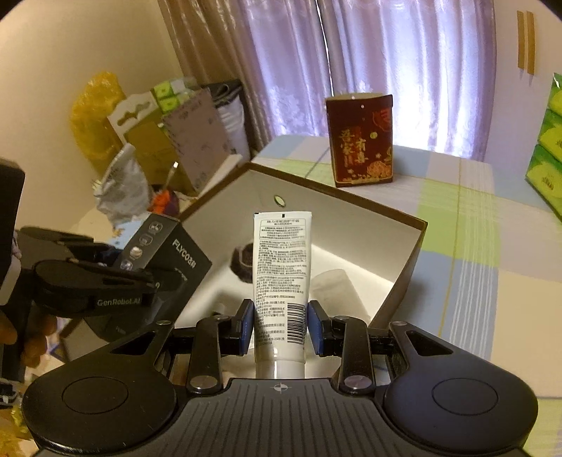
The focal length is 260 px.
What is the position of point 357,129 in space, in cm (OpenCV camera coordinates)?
(11.3, -16.0, 34.3)

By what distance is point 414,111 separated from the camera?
1.110 meters

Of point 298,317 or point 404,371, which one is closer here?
point 404,371

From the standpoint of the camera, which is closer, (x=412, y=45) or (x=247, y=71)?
(x=412, y=45)

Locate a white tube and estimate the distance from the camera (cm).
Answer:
[281, 277], 12.5 cm

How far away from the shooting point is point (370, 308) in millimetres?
281

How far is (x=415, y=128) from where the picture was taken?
1171 mm

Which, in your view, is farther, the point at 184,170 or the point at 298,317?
the point at 184,170

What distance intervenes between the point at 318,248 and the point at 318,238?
1.7 centimetres

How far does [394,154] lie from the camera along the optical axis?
0.474 meters

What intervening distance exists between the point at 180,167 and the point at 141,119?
0.391 m

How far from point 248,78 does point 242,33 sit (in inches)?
11.22

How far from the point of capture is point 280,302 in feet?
0.401

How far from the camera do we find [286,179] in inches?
12.18

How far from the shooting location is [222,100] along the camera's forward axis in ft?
3.985

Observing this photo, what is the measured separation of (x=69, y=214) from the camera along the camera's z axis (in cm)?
115.2

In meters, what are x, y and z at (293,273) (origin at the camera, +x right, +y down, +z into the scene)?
(0.007, 0.015, 0.125)

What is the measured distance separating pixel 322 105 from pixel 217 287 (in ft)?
4.217
